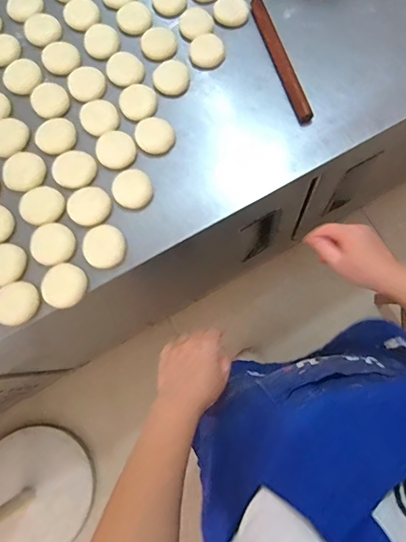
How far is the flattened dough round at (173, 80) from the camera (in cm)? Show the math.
Edge pixels: (152, 77), (190, 77)
Real span ≈ 7.0 cm
Apparent span = 190 - 152 = 38 px
Focal length ≈ 410 px
Depth = focal length × real span / apparent span = 410 × 7.0 / 38 = 75.5 cm
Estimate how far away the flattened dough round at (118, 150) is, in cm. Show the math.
Edge pixels: (95, 150), (136, 150)
Real span ≈ 7.1 cm
Apparent span = 136 - 95 = 41 px
Depth = focal length × real span / apparent span = 410 × 7.1 / 41 = 71.0 cm
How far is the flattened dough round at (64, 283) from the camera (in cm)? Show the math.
Edge pixels: (40, 285), (88, 285)
Real span ≈ 7.4 cm
Apparent span = 88 - 40 = 48 px
Depth = focal length × real span / apparent span = 410 × 7.4 / 48 = 63.2 cm
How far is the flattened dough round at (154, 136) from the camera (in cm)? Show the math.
Edge pixels: (133, 136), (175, 136)
Real span ≈ 7.2 cm
Apparent span = 175 - 133 = 42 px
Depth = focal length × real span / apparent span = 410 × 7.2 / 42 = 70.3 cm
